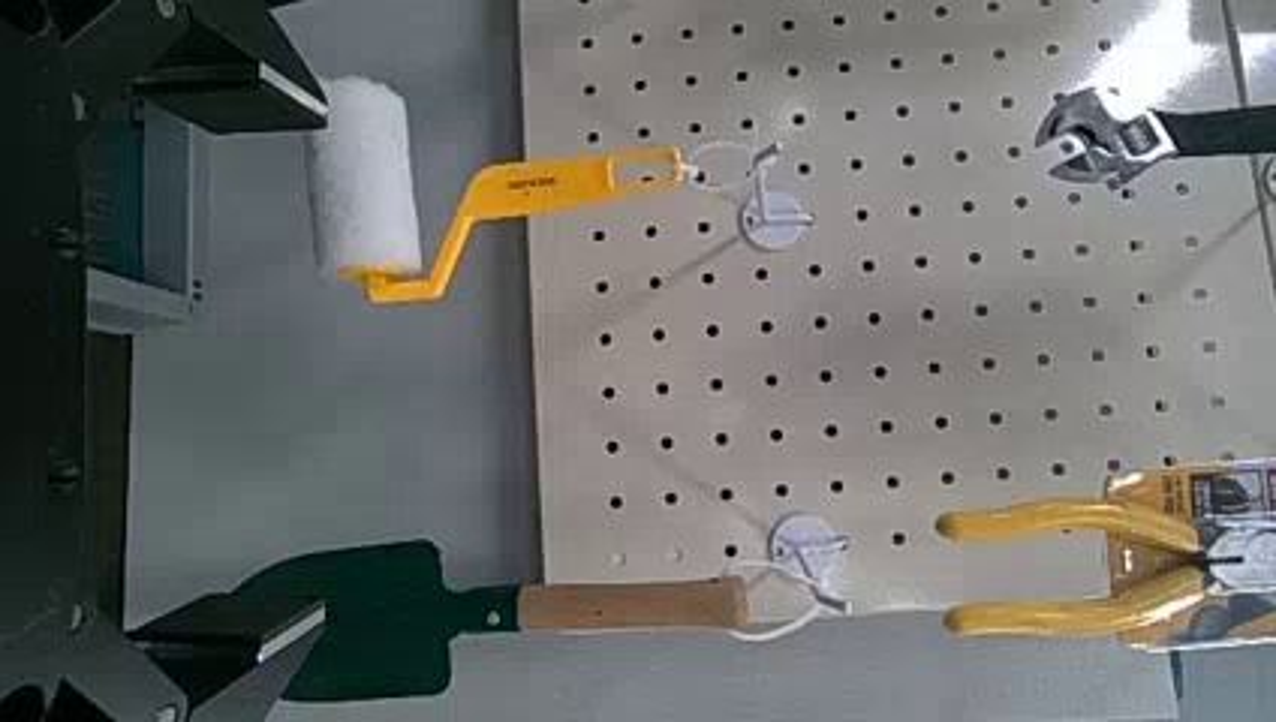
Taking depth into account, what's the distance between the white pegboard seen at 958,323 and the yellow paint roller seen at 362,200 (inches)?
around 11.7 inches

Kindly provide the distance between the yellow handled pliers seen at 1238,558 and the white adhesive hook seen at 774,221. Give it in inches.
around 9.6 inches

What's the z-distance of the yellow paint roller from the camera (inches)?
around 10.2 inches

